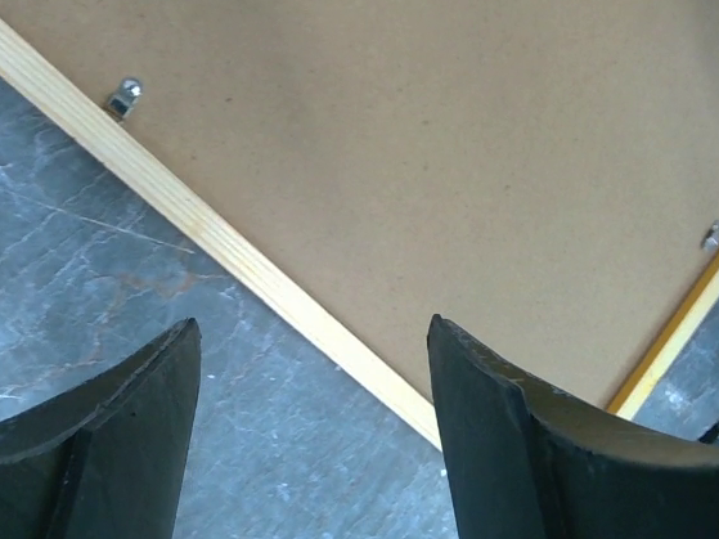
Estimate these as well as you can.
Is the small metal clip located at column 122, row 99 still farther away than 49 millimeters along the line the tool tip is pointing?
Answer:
yes
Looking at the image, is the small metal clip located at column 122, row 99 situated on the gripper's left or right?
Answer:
left
